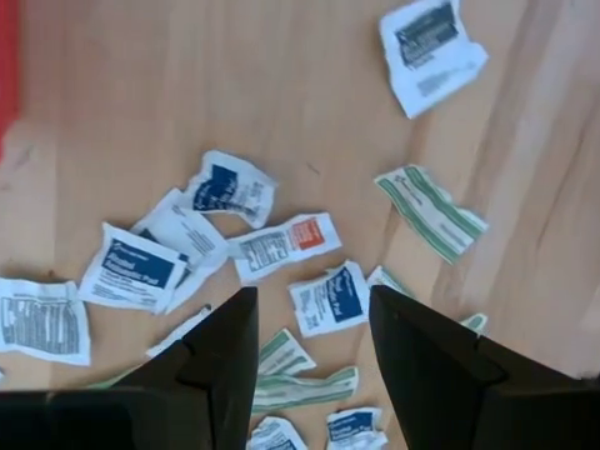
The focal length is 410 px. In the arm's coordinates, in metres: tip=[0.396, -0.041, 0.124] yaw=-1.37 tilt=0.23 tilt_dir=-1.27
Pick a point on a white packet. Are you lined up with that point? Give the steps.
White packet: pixel (39, 318)
Going straight down, the gripper lands at: (242, 195)
Offset right in the picture ≈ -0.114 m
Offset up in the picture ≈ -0.063 m
Picture right, in the arm's axes = (cos(yaw), sin(yaw)) = (cos(-1.37), sin(-1.37)) = (0.199, -0.980)
Picture up, in the arm's axes = (-sin(yaw), cos(yaw)) = (0.980, 0.199)
Move = offset right × picture right + offset up × picture up = -0.114 × (0.199, -0.980) + (-0.063) × (0.980, 0.199) = (-0.084, 0.099) m
New position = tip + move = (0.396, -0.041) + (-0.084, 0.099) = (0.312, 0.058) m
Distance to move = √((-0.084)² + 0.099²) = 0.130 m
Lined up (within 0.02 m)? 0.130 ≥ 0.02, so no
